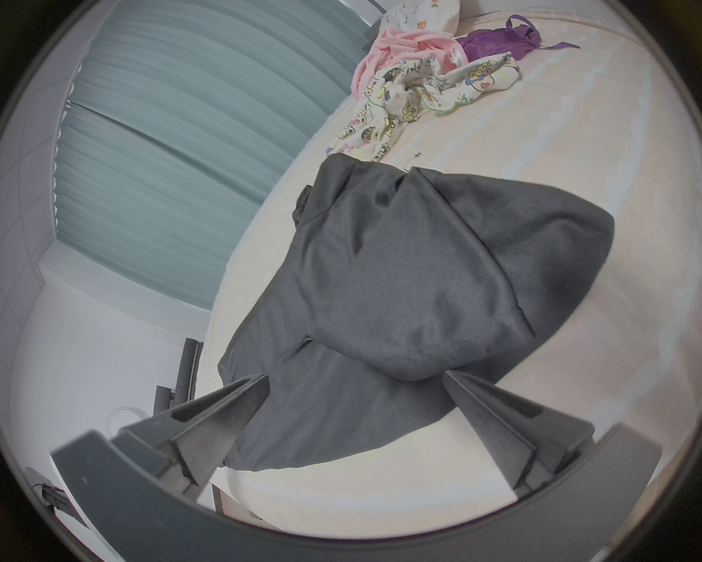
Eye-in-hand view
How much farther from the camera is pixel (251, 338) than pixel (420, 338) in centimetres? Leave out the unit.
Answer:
22.3
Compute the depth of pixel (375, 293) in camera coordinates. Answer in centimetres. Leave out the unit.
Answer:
14.7
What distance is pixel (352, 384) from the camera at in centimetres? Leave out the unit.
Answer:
13.4
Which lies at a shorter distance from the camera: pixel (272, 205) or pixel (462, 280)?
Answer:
pixel (462, 280)
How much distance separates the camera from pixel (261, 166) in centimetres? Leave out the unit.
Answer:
125.4
